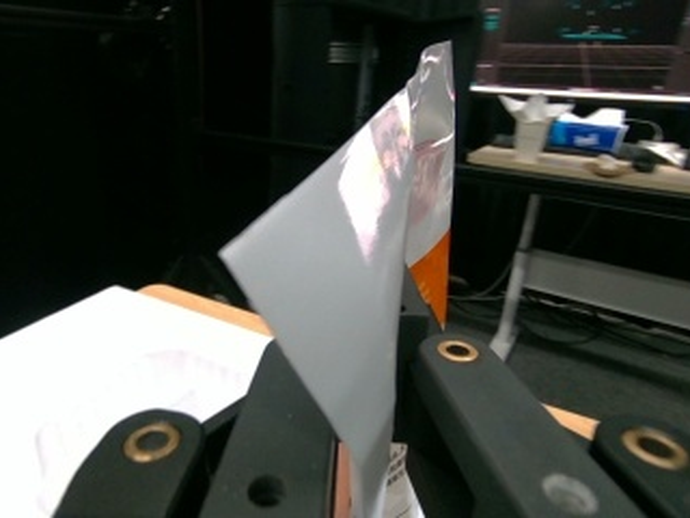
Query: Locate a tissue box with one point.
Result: (x=589, y=132)
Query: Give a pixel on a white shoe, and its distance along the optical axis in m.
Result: Not in view
